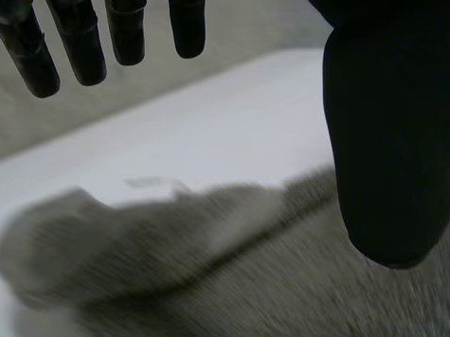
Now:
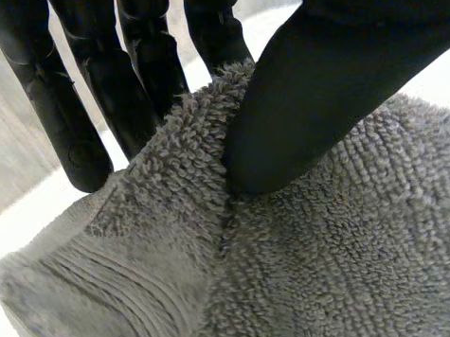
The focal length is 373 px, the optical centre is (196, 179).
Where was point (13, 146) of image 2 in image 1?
out of view
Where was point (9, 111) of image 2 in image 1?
out of view
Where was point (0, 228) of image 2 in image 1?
out of view
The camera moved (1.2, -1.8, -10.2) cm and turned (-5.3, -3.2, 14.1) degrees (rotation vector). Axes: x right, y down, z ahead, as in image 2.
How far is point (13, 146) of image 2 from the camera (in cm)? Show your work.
Same point in image 1: out of view, so can't triangulate
Depth: about 65.1 cm
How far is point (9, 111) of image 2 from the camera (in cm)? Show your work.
Same point in image 1: out of view, so can't triangulate
Depth: about 63.9 cm
